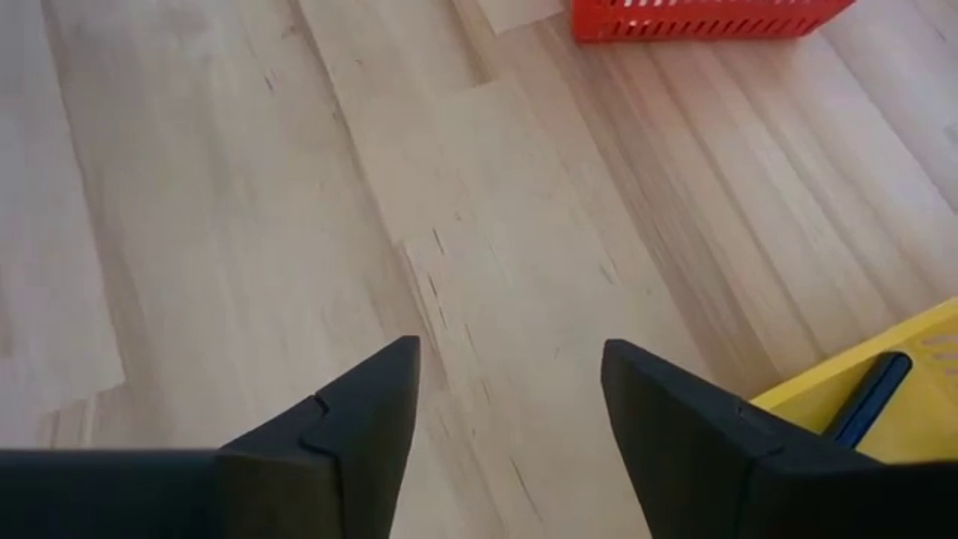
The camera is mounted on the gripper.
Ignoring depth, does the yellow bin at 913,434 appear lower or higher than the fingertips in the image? lower
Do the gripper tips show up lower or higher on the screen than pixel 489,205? lower
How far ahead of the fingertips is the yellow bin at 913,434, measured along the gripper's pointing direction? 71 millimetres
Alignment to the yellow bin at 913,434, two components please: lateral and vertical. right 175 millimetres; down 80 millimetres
